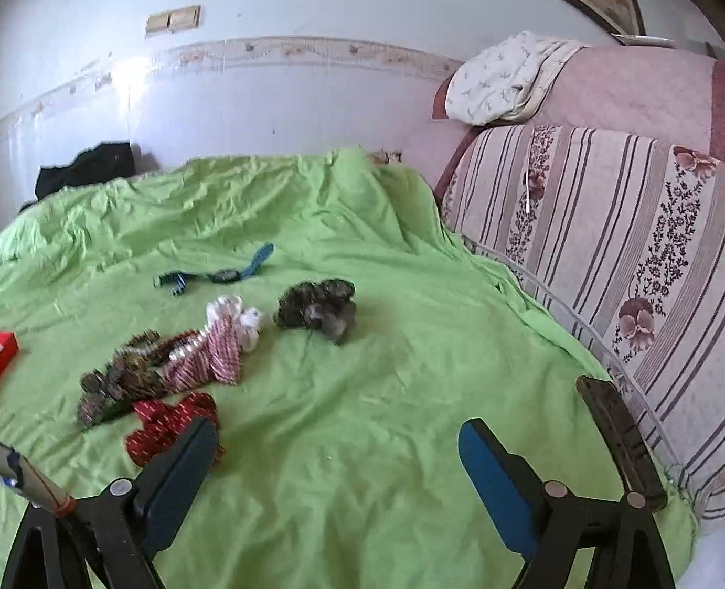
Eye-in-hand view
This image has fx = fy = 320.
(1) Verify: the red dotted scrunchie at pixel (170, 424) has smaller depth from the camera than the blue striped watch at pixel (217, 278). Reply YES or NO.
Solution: YES
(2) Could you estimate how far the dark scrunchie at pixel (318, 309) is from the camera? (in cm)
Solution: approximately 34.0 cm
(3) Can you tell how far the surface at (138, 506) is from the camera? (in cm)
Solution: approximately 5.0 cm
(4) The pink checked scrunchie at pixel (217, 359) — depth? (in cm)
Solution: approximately 28.3 cm
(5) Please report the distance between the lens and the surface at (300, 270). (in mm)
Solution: approximately 523 mm
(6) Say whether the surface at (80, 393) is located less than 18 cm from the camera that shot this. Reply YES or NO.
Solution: NO
